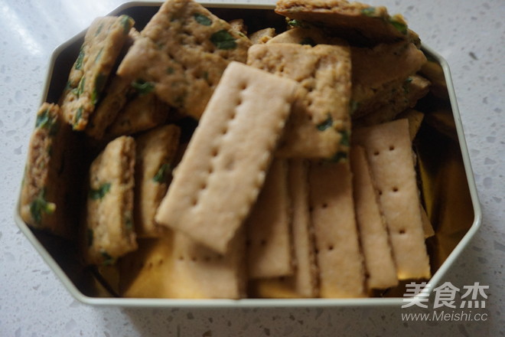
Query: Does a 1.7 centimeters opening suffice to grasp the rectangular cracker located at [227, 155] across its width?
Result: no
Query: What depth does the camera see the rectangular cracker located at [227, 155] at, in centimeters?
Result: 24.1
Query: I need the length of the rectangular cracker located at [227, 155]. (Unit: centimeters)
Result: 6.6
